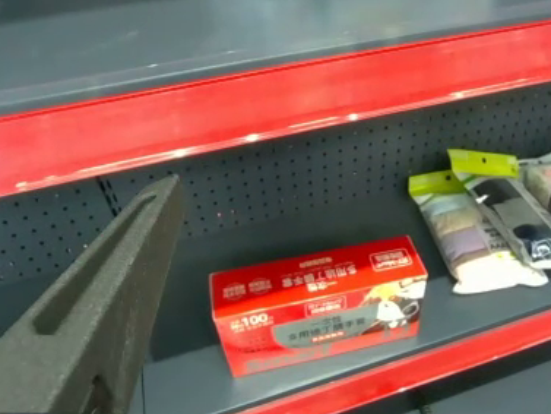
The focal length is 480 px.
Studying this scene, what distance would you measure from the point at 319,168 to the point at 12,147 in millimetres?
497

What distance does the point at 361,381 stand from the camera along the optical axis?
54.6 cm

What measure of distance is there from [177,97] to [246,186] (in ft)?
1.438

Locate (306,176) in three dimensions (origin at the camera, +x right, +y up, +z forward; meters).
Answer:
(0.047, 0.045, 0.718)

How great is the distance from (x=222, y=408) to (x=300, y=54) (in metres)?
0.412

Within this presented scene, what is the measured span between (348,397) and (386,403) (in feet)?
1.227

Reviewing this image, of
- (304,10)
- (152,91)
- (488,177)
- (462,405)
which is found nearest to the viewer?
(152,91)

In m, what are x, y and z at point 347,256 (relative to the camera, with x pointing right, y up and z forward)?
(0.081, -0.058, 0.529)

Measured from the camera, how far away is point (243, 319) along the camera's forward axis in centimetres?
49.3

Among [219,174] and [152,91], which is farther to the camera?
[219,174]

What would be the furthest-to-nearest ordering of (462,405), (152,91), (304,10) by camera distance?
(462,405) → (304,10) → (152,91)

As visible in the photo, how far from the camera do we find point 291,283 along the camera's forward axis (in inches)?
20.05

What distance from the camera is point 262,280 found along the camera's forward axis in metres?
0.518

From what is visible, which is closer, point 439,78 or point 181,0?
point 439,78

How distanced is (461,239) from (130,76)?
517 millimetres

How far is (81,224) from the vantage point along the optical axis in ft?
2.208

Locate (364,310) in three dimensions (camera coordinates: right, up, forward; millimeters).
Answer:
(100, -118, 519)

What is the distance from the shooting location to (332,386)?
0.539m

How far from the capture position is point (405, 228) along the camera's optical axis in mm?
703

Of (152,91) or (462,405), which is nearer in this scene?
(152,91)

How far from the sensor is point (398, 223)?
0.715 metres

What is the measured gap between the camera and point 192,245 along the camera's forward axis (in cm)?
73.1

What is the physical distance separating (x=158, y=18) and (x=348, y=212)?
1.560ft
